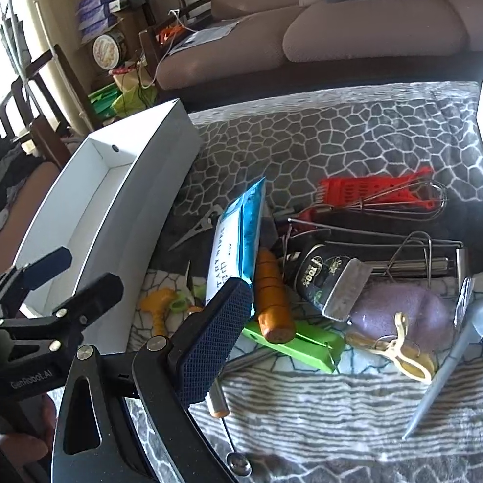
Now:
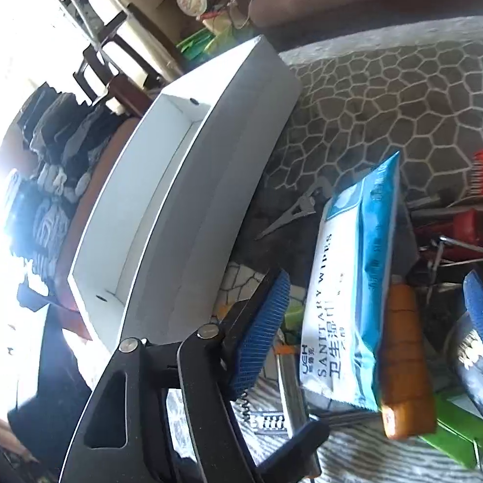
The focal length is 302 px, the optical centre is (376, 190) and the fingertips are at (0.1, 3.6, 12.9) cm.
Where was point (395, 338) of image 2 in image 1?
[262, 276]
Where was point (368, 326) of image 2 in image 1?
[246, 266]
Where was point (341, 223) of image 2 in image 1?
[229, 220]
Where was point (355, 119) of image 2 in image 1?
[240, 165]
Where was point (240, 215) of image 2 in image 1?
[156, 234]
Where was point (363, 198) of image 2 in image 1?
[243, 203]
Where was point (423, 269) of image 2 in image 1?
[280, 244]
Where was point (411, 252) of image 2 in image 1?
[274, 238]
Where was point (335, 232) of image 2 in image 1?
[226, 225]
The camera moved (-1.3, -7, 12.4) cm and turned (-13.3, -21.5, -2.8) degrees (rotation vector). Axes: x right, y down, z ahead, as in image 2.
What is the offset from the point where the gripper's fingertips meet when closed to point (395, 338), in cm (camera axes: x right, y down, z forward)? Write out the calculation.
In image 1: (262, 276)
Lens distortion: large, but it has little effect on this depth
Corrected for the turn = (262, 276) rotated by (13.3, 21.5, 2.8) degrees = (380, 197)
Parallax in y = 197 - 338 = -141 px
Pixels from centre = 197 - 190 = 7 px
Depth = (focal length · move down - pixels from centre · move ahead) / parallax = (302 · (-7) - 7 · 12.4) / (-141) = (-2114 - 86.8) / (-141) = -2200.8 / (-141) = 15.6 cm
Right of the camera ≈ 1.1 cm
Down from the camera ≈ 8.4 cm
Offset = (right, down, depth) - fingertips = (1.1, 8.4, 15.6) - (0.1, 3.6, 12.9) = (1.0, 4.8, 2.7) cm
If I closed now, would that point be between the fingertips? no
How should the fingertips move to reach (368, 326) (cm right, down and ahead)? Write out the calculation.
In image 1: (246, 266)
Lens distortion: large, but it has little effect on this depth
Corrected for the turn = (246, 266) rotated by (13.3, 21.5, 2.8) degrees = (367, 187)
Parallax in y = 187 - 326 = -139 px
Pixels from centre = 187 - 190 = -3 px
Depth = (focal length · move down - pixels from centre · move ahead) / parallax = (302 · (-7) - (-3) · 12.4) / (-139) = (-2114 - (-37.2)) / (-139) = -2076.8 / (-139) = 14.9 cm
Right of the camera ≈ -0.5 cm
Down from the camera ≈ 7.2 cm
Offset = (right, down, depth) - fingertips = (-0.5, 7.2, 14.9) - (0.1, 3.6, 12.9) = (-0.6, 3.6, 2.0) cm
If I closed now, would that point be between the fingertips? no
